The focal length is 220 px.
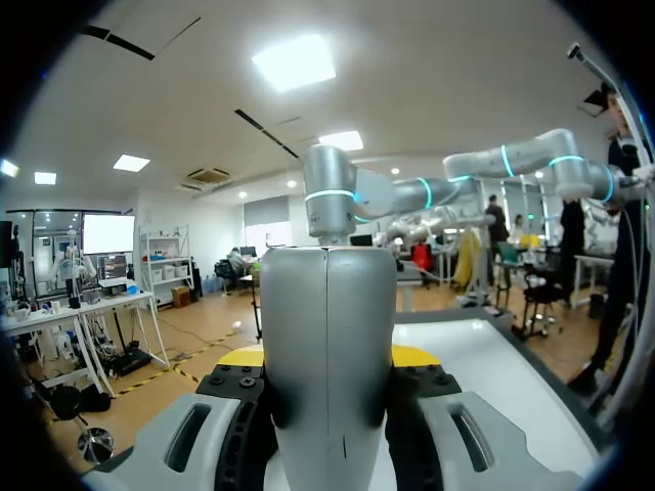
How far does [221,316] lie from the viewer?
121.07 inches

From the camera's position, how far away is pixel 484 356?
36.2cm

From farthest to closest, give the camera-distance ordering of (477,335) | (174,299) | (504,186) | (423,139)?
(504,186) → (174,299) → (423,139) → (477,335)

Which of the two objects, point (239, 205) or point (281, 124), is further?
point (239, 205)

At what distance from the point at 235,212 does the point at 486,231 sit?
5798 millimetres

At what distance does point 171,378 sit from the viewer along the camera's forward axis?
4.068 ft

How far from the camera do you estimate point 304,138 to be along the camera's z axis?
2.887m

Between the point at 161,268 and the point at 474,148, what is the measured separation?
6642 millimetres

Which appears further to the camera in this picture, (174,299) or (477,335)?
(174,299)

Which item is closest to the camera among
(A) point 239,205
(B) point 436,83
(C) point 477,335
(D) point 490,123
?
(C) point 477,335

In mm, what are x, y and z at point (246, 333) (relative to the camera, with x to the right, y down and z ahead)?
(-1085, 1018, 2442)

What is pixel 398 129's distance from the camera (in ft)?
8.829

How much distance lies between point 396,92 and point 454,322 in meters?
2.361

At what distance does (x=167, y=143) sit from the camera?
6.757 feet

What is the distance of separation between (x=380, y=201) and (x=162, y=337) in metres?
3.066

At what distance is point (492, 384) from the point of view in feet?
0.858

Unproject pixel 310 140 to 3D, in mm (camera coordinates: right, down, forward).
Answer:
(-331, -1704, 2961)

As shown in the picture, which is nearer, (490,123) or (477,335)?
(477,335)

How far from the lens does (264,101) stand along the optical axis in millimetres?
1856

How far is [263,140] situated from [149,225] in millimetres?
3115

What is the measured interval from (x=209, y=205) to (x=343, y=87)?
14.962 feet

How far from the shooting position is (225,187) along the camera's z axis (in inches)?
171.88

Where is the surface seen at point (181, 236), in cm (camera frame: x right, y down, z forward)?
(-344.4, -37.2, 408.3)
